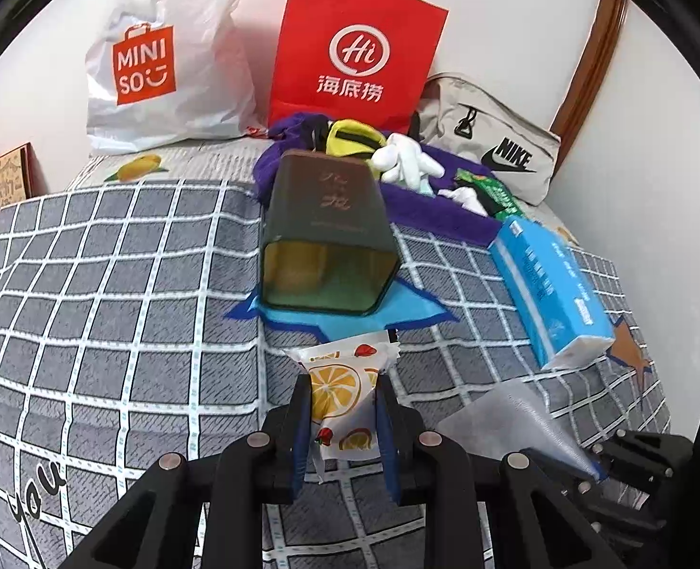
Need to know how much deeper the beige Nike bag @ (490, 140) is than the dark green tin @ (323, 235). (Unit: mm) Roughly is fine.
Answer:
268 millimeters
Which is at a greater distance from the camera, pixel (323, 150) or the white snack packet @ (342, 398)?
Answer:
pixel (323, 150)
Which one is closer to the lens, the checked bedsheet @ (108, 288) or the purple cloth @ (433, 207), in this image?
Answer:
the checked bedsheet
What distance separates pixel (275, 449) from the camera in mm? Roughly is fine.
Answer:
72 millimeters
Determine whether pixel (228, 152) is positioned at a distance of less than 600 millimeters from the camera. Reply YES or NO.
Answer:
YES
How far is pixel (264, 137) from me, looking through this camera in mm? Roughly is fine.
Answer:
373 millimeters
Who is nearer to the camera, pixel (361, 441) or pixel (356, 214)?
Answer:
pixel (361, 441)
how far away is pixel (149, 308) from the camera in this shot
(Unit: mm) Roughly is fine.
Answer:
160 millimeters
